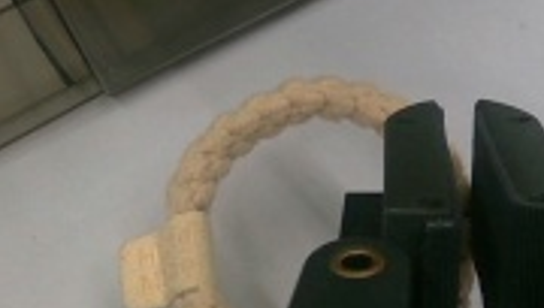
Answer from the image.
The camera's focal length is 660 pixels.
Of the spot at (421, 221) and the spot at (303, 155), which one is farther from the camera?
Answer: the spot at (303, 155)
So is the spot at (454, 282) further from the camera than 5 centimeters, would you say? True or false?
Answer: true
Could you estimate how far the spot at (28, 209) is from the camera in cm?
Answer: ~14.9 centimeters
What depth would a depth sensor at the camera report for the spot at (58, 285) in cm?
Answer: ~13.9 centimeters
what is distance of the spot at (119, 16) to the camera
I need it in cm.
Answer: ~14.3 centimeters
What distance is the spot at (237, 25) from the camera at in cm?
Answer: ~16.3 centimeters
